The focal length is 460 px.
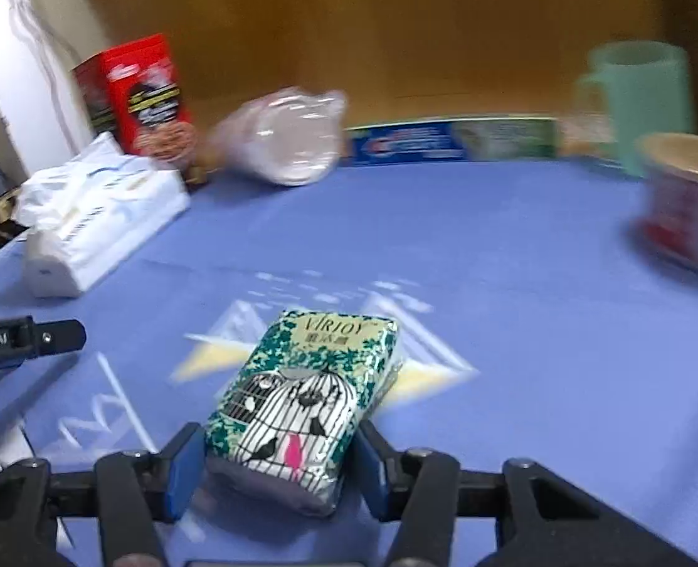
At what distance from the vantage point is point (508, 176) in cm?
35.6

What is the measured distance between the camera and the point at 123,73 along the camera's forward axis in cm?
41.2

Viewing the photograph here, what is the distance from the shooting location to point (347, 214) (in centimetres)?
35.0

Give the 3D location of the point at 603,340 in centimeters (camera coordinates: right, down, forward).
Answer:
(11.3, 2.2, 18.3)

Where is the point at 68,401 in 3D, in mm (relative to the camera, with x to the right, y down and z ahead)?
(-155, 64, 221)

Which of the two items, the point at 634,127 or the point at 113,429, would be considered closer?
the point at 113,429

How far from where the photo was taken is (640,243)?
23.9 cm

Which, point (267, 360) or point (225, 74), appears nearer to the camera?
point (267, 360)

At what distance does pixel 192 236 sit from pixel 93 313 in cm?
11.1

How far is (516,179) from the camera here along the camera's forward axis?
34.9 centimetres

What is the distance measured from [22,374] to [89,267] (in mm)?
110

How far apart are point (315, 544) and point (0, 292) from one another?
1.451 ft

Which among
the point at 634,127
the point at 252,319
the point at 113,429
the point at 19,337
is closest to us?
the point at 19,337

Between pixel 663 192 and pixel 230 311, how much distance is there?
259mm

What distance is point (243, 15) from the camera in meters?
0.499

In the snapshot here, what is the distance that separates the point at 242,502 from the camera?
0.155 meters

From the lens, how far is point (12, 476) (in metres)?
0.067

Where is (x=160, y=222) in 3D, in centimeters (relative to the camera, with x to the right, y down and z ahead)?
(-17.3, -5.9, 40.7)

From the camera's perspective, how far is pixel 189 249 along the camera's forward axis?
357 mm

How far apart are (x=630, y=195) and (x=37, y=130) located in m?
0.815

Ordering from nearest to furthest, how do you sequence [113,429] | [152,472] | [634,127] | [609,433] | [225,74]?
[152,472] → [609,433] → [113,429] → [634,127] → [225,74]

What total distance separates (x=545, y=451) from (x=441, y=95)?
0.418 m

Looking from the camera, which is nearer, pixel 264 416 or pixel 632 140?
pixel 264 416
